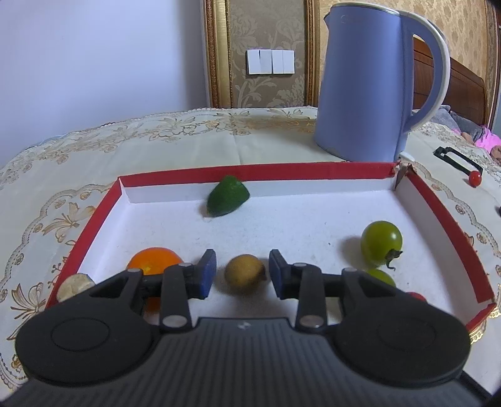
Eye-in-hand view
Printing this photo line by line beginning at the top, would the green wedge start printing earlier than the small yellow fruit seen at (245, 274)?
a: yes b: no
a
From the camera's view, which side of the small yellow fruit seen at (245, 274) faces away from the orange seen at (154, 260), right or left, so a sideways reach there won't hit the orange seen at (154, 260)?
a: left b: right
b
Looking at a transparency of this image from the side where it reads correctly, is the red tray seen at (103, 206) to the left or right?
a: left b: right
a
